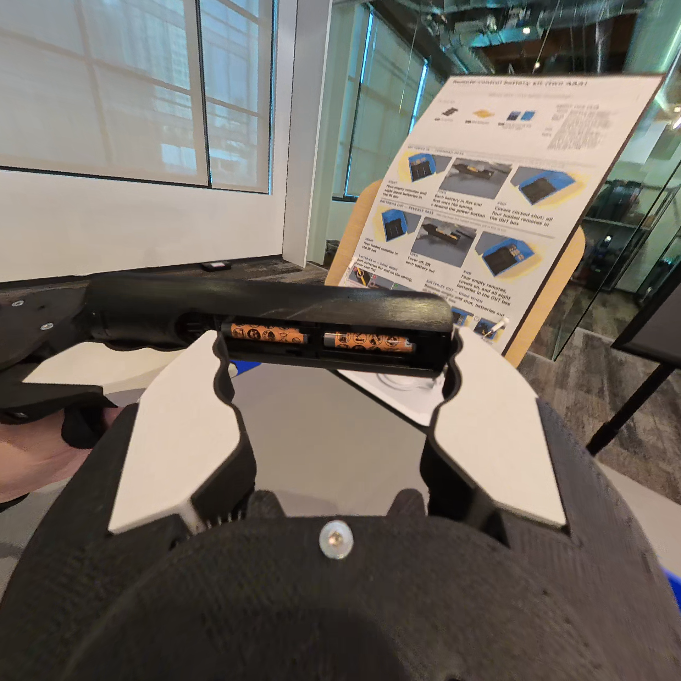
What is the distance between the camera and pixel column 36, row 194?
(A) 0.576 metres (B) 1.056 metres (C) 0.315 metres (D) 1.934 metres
(D) 1.934 metres
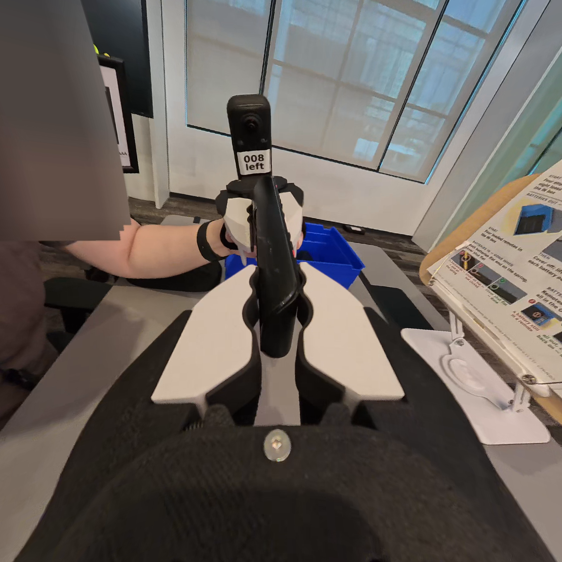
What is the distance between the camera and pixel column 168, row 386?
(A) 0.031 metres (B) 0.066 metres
(B) 0.066 metres
